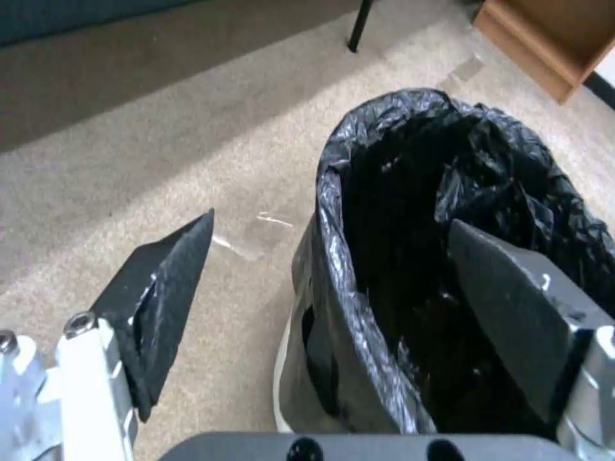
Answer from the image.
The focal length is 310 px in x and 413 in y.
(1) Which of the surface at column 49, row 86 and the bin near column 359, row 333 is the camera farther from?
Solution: The surface at column 49, row 86
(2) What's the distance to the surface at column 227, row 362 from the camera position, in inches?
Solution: About 15.8 in
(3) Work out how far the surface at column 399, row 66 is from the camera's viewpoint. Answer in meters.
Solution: About 0.879 m
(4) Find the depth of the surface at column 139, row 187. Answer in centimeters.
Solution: About 46.6 cm
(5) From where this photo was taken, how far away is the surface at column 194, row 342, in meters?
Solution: About 0.397 m
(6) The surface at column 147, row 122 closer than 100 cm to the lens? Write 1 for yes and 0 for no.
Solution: 1
